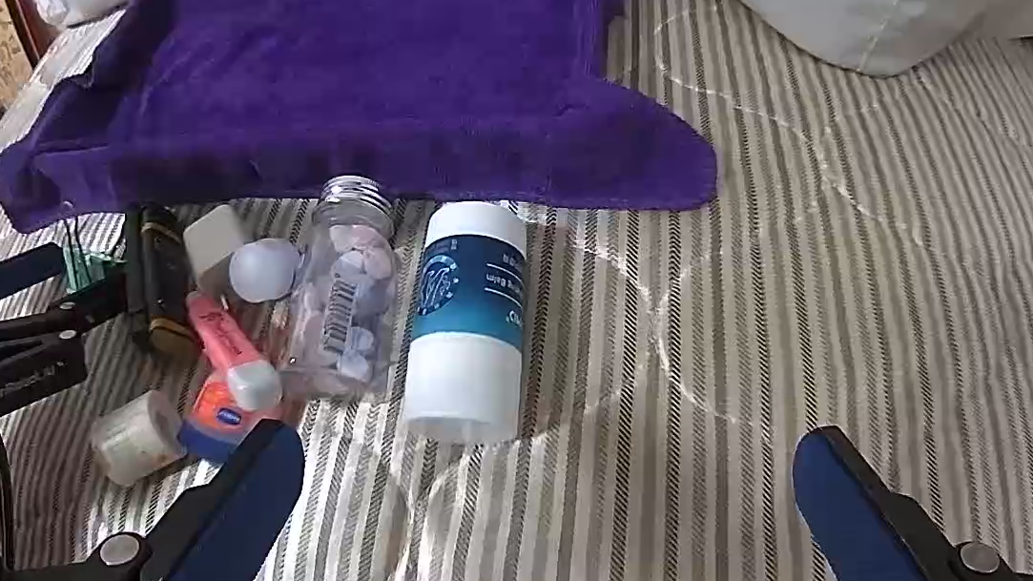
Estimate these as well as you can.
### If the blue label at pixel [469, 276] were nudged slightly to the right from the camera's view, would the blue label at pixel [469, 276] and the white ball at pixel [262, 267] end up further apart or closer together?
Further apart

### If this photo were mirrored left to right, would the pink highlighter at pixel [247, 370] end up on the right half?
Yes

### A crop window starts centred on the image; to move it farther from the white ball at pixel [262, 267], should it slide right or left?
Right

